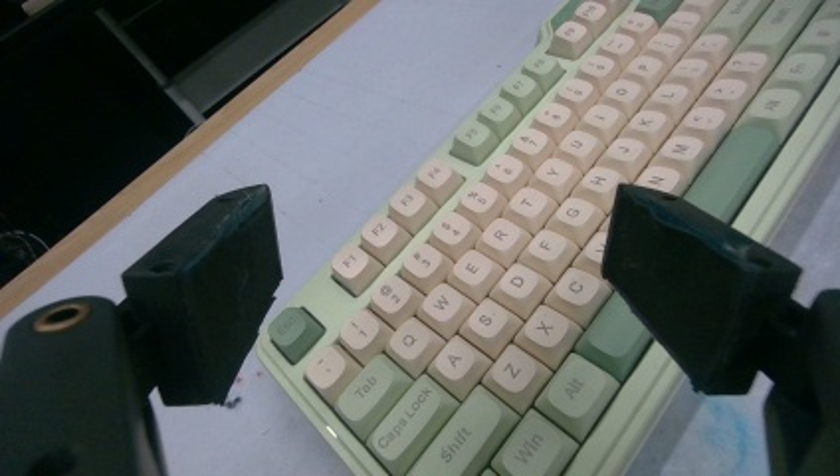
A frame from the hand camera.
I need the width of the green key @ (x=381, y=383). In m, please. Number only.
0.016

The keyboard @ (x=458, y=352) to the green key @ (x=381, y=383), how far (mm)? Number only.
31

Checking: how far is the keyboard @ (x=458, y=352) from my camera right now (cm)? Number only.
15.5

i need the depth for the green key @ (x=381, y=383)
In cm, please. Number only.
15.7

